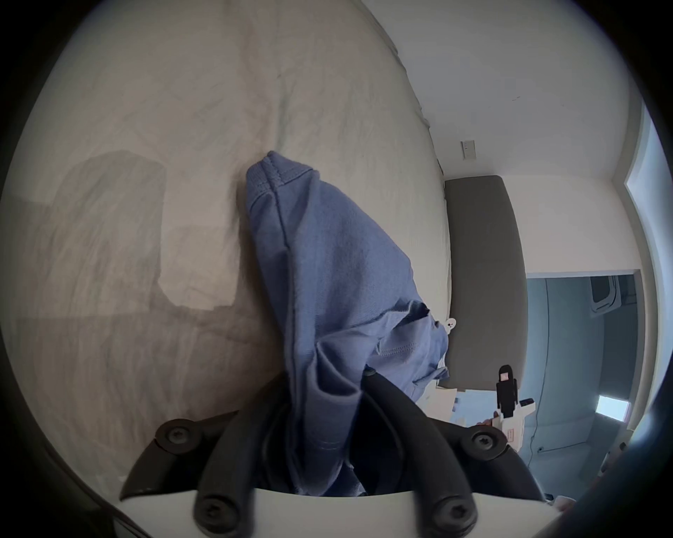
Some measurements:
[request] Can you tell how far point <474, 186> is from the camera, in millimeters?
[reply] 1193 mm
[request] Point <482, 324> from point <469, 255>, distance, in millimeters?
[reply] 433 mm
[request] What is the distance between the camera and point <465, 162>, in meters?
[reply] 1.160 m
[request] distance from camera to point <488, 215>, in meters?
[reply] 1.068 m
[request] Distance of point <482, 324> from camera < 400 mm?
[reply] no
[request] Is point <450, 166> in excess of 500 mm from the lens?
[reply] yes
